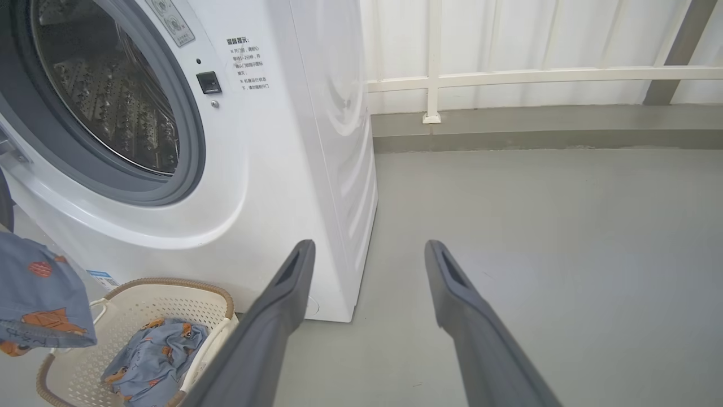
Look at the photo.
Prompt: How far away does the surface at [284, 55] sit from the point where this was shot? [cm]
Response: 26.8 centimetres

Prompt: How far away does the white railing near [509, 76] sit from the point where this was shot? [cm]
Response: 102.4 centimetres

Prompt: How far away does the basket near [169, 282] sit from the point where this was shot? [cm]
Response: 52.1 centimetres

